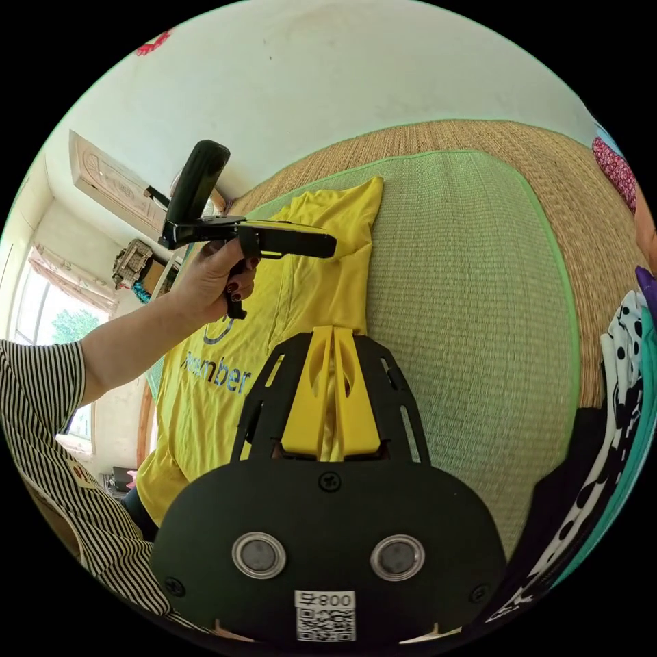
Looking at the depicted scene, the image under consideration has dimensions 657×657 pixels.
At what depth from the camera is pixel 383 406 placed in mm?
72

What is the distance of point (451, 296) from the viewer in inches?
5.92

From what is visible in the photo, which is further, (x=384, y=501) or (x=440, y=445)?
(x=440, y=445)

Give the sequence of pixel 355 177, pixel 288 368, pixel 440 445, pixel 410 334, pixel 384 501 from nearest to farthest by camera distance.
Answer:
pixel 384 501
pixel 288 368
pixel 440 445
pixel 410 334
pixel 355 177

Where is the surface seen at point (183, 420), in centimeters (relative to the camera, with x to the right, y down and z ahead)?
(-28.0, 16.4, 27.5)

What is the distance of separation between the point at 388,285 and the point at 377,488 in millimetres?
178

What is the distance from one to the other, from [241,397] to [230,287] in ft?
0.466

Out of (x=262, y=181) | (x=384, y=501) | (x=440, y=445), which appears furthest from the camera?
(x=262, y=181)

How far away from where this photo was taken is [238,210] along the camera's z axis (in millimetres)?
616

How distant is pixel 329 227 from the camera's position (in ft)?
0.842

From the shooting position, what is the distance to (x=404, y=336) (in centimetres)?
16.4

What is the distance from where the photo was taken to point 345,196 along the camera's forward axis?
26.0cm

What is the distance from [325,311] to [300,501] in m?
0.176

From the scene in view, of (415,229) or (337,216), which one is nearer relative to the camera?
(415,229)

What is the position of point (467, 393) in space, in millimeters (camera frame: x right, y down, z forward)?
(104, 46, 122)

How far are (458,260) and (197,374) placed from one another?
0.423m

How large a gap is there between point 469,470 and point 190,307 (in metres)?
0.286

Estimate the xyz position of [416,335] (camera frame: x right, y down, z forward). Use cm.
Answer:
(7.4, 0.2, 15.9)

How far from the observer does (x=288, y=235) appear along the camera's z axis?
0.157 meters

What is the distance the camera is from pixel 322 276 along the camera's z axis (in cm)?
22.1

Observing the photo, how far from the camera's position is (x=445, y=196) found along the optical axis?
0.183 m

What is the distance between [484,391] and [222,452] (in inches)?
11.98

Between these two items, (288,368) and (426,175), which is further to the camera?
(426,175)
